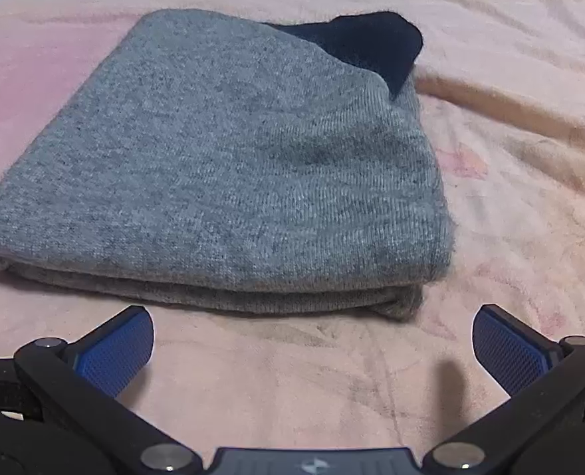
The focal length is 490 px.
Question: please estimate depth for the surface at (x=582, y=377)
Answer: About 7 centimetres

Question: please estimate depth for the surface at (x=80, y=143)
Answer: About 22 centimetres

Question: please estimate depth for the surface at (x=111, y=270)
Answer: About 18 centimetres

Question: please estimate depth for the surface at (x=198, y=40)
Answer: About 28 centimetres

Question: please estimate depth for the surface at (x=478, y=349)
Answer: About 13 centimetres

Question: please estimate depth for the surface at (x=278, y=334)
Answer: About 17 centimetres

